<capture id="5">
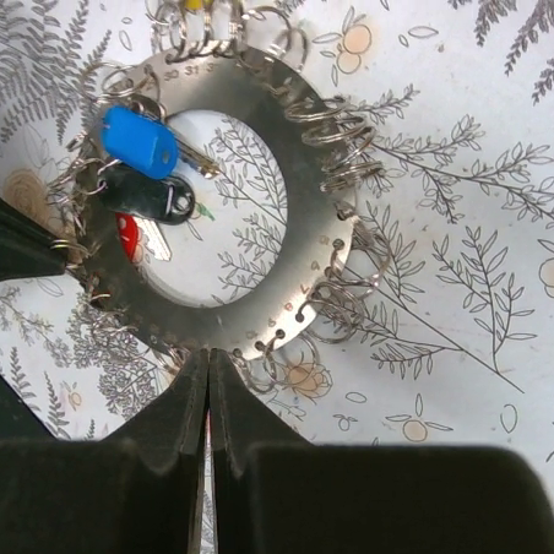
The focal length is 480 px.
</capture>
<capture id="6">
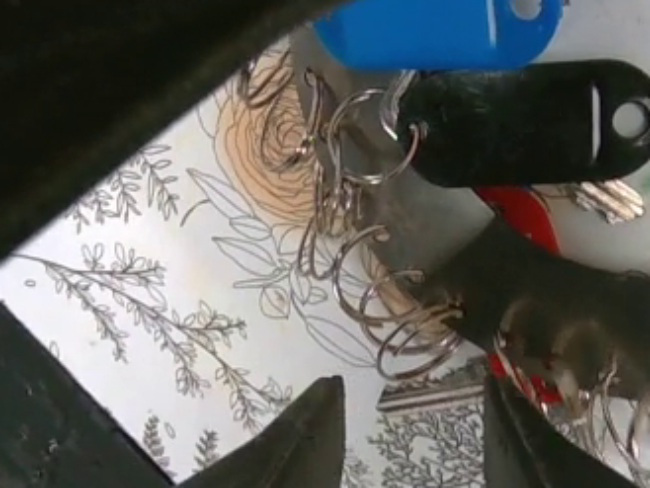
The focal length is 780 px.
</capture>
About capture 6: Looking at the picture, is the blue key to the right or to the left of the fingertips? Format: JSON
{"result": "right"}
